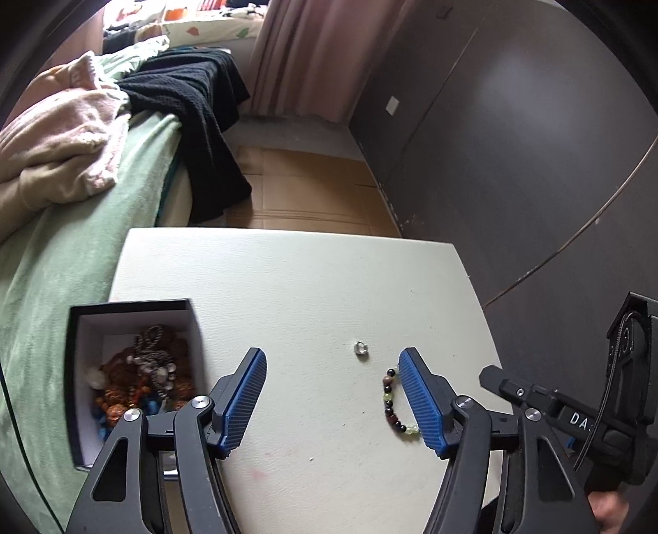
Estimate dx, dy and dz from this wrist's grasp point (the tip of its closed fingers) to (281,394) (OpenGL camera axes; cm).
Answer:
(-4.0, -5.4, -5.8)

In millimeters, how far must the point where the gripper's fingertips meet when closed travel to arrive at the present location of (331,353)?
94

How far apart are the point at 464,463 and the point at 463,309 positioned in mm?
285

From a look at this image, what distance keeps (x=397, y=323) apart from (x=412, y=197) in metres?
0.830

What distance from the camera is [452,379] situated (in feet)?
0.790

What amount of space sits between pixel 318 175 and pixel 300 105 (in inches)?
23.03

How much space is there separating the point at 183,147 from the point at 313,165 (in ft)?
2.458

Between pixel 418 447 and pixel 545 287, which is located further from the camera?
pixel 545 287

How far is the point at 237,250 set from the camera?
0.242 m

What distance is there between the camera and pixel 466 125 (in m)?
0.627

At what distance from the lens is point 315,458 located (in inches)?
6.63

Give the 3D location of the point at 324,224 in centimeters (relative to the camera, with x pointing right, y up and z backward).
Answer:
(-2.6, 22.5, -92.3)

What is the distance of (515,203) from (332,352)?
2.106ft

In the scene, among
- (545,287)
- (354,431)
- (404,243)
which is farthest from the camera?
(545,287)

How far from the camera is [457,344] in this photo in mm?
266

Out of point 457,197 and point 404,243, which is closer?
point 404,243

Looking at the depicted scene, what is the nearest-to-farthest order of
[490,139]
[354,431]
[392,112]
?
[354,431] < [490,139] < [392,112]

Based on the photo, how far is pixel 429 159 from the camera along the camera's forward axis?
2.697 ft

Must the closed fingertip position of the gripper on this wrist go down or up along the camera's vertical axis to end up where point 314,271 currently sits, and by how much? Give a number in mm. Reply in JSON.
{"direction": "up", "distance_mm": 49}

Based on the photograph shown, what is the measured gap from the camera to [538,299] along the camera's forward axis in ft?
1.546

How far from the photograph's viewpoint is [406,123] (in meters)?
0.920

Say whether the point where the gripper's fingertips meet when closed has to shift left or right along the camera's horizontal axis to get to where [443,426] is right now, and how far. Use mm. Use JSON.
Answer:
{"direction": "right", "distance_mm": 36}

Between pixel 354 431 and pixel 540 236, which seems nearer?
pixel 354 431

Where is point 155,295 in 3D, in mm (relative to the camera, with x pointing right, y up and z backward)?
(-161, -9, -191)

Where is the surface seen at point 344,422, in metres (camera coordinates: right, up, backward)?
(0.011, -0.116, -0.191)

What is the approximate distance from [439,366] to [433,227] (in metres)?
0.710

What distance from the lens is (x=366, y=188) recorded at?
1.131m
